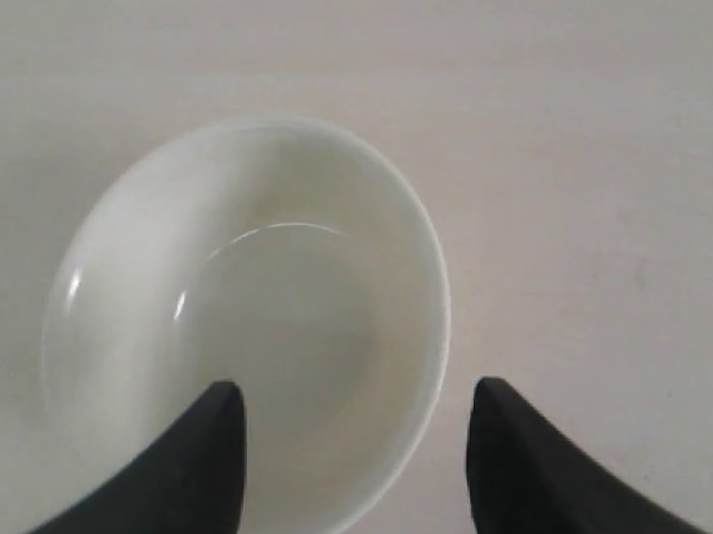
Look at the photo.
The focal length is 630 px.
**Measure the straight-line distance from the point at x=465, y=58 to the point at x=194, y=223.
[A] 17 centimetres
[B] 5 centimetres
[C] 7 centimetres
[D] 11 centimetres**
[D] 11 centimetres

**In three-dimensional space, how far apart are the point at x=281, y=92 and the point at x=415, y=176?
[A] 7 centimetres
[B] 4 centimetres**
[A] 7 centimetres

**depth check: the point at x=232, y=243 beyond the point at x=636, y=156?
[A] Yes
[B] No**
[A] Yes

**Need to know the nearer one: the point at x=194, y=462 or the point at x=194, y=223.
[A] the point at x=194, y=223
[B] the point at x=194, y=462**
[B] the point at x=194, y=462

**Distance from the point at x=636, y=156 to the point at x=232, y=243?
[A] 64 centimetres
[B] 14 centimetres
[C] 30 centimetres
[D] 134 centimetres**
[B] 14 centimetres

**what depth is the point at x=465, y=58 at
[A] 23 centimetres
[B] 13 centimetres
[C] 73 centimetres
[D] 41 centimetres**
[A] 23 centimetres

**the depth at the point at x=415, y=176?
[A] 12 centimetres
[B] 22 centimetres**
[B] 22 centimetres

